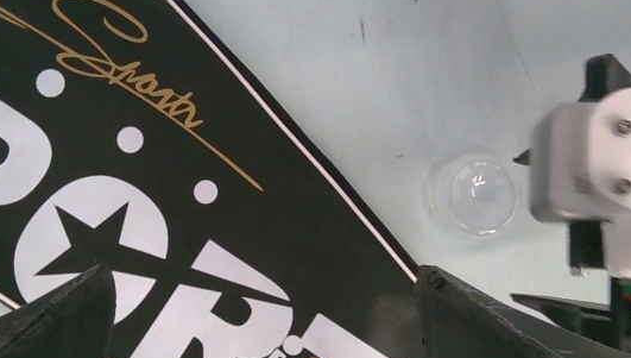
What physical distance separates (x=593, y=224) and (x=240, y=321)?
0.745ft

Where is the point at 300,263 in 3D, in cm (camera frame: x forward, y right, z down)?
(34.5, -1.1, 5.7)

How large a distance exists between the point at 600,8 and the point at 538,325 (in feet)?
1.376

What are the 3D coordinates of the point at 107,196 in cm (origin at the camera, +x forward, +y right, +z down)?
(33.6, -14.2, 1.2)

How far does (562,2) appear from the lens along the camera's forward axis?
0.435 m

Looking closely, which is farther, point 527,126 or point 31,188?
point 527,126

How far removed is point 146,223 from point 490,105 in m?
0.273

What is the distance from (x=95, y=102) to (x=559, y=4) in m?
0.366

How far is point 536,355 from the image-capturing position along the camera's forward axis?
85mm

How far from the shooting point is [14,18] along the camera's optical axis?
1.110ft

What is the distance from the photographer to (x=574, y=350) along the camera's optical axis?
3.42 inches

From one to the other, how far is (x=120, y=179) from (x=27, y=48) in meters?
0.110

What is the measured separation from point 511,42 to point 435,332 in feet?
1.141

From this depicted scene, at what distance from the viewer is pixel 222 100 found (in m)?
0.349

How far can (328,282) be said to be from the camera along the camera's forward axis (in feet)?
1.130

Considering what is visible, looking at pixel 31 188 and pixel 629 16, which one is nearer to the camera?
pixel 31 188

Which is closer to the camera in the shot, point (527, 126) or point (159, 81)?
point (159, 81)

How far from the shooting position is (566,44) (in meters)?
0.430

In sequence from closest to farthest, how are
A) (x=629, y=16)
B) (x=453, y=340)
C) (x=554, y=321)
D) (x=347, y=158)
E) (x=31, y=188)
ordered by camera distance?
(x=453, y=340) → (x=554, y=321) → (x=31, y=188) → (x=347, y=158) → (x=629, y=16)

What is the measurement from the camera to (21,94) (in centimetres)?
33.4

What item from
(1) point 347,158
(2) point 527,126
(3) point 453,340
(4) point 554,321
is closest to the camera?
(3) point 453,340

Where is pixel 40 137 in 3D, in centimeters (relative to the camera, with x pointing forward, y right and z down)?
(33.3, -18.7, -2.9)

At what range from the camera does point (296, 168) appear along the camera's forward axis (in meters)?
0.350
